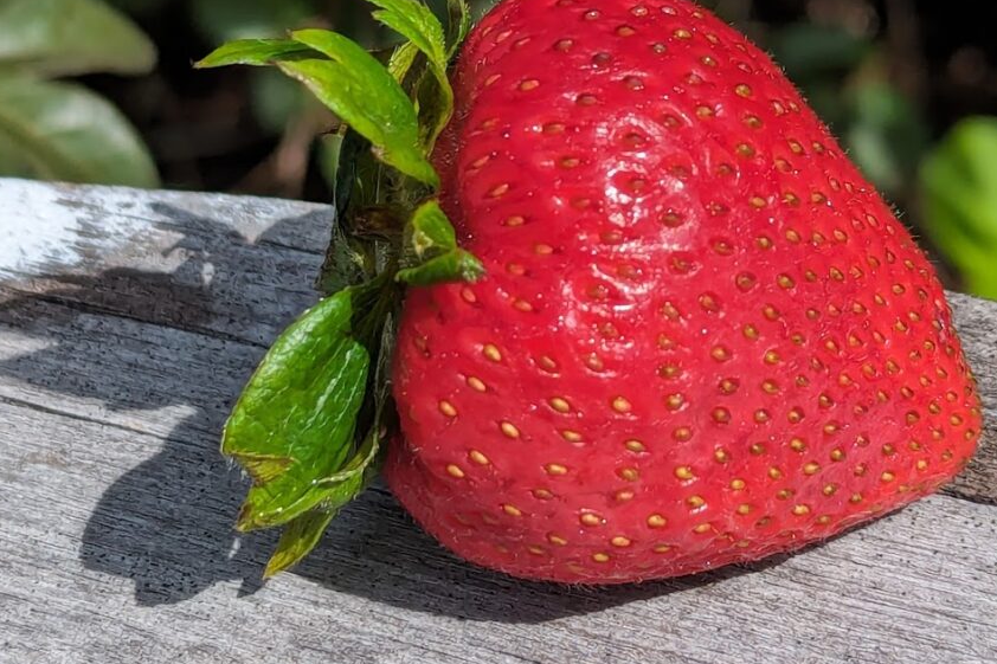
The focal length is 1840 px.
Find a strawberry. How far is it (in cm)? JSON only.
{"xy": [593, 301], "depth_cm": 11.7}
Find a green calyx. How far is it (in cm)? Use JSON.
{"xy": [365, 264], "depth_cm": 12.1}
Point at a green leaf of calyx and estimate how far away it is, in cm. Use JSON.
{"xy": [308, 408], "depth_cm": 11.6}
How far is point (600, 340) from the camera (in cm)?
11.7
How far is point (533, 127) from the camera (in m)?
0.119
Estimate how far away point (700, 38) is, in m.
0.127
